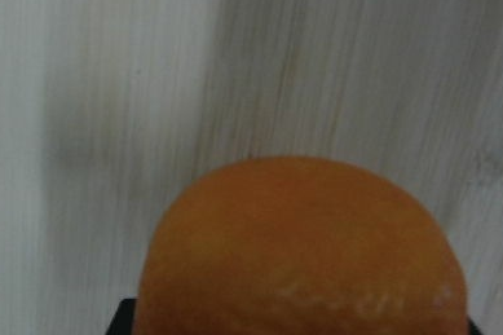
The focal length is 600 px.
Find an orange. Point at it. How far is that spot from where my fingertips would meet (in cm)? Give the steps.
Where the fingertips would meet: at (282, 324), depth ≈ 16.0 cm
Orange: at (303, 289), depth ≈ 11.7 cm
Forward = object depth - fingertip depth = 11.7 - 16.0 = -4.3 cm
Right of the fingertips ≈ 0.1 cm
Down from the fingertips ≈ -2.3 cm
Distance = sqrt(forward^2 + right^2 + down^2) = sqrt((-4.3)^2 + 0.1^2 + (-2.3)^2) = 4.9 cm
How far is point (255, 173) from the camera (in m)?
0.14
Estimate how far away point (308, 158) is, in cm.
15.5
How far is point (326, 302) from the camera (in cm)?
11.6
